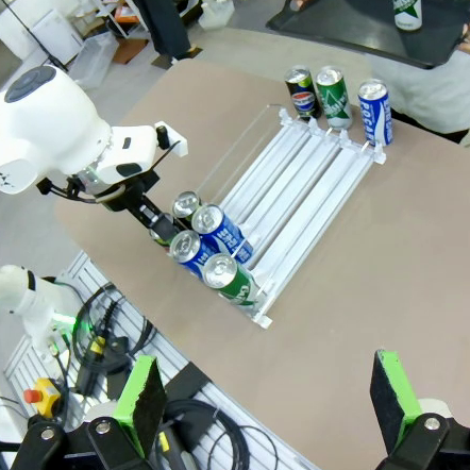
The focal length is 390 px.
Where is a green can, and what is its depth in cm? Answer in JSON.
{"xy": [224, 273], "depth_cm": 52.8}
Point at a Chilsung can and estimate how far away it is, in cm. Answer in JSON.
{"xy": [213, 224], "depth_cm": 57.1}
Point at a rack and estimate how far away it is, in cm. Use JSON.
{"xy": [283, 198], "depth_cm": 71.7}
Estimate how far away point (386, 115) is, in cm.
63.6
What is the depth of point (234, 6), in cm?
281.2
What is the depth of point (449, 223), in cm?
60.4
